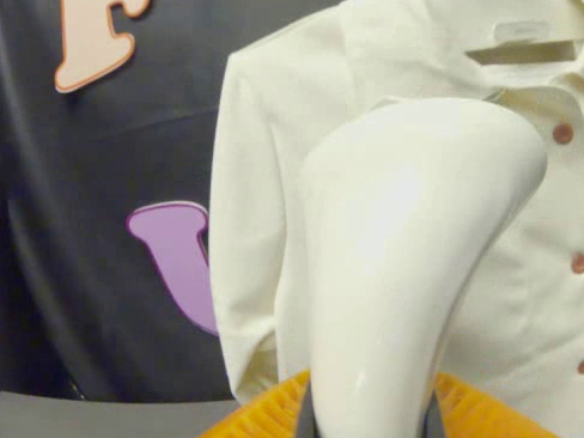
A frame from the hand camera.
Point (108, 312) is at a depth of 65.7 centimeters.
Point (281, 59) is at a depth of 24.2 centimeters.
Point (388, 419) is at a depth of 9.4 centimeters.
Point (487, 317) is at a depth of 21.1 centimeters.
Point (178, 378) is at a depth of 68.0 centimeters.
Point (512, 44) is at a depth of 20.9 centimeters.
